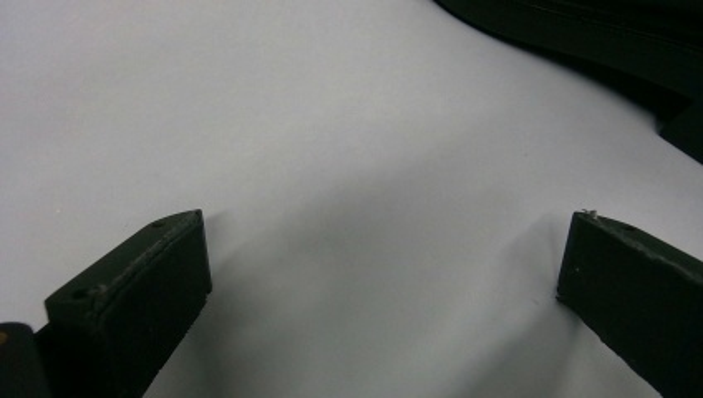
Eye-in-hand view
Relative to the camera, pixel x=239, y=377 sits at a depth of 4in.
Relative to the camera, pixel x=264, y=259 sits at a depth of 4in.
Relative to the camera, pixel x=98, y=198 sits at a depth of 5in.
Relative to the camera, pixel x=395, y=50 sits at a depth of 6in.
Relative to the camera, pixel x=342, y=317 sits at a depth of 4in.
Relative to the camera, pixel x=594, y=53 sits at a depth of 5in.
